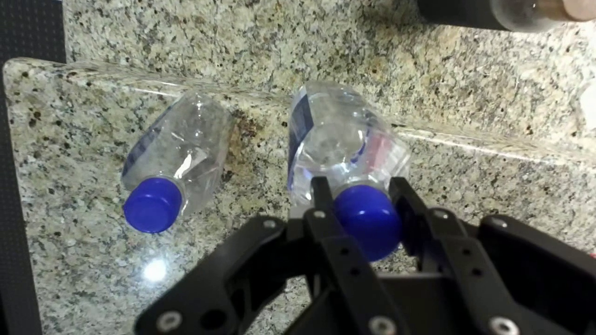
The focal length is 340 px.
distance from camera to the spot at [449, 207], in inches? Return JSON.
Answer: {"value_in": 17.4}
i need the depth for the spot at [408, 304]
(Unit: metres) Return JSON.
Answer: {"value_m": 0.086}
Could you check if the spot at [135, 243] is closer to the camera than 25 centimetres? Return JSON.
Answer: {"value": false}
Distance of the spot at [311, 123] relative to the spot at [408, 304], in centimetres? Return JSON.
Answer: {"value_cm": 12.3}
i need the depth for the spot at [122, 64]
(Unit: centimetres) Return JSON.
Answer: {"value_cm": 44.3}
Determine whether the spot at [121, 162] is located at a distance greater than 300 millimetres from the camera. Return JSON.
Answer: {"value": true}
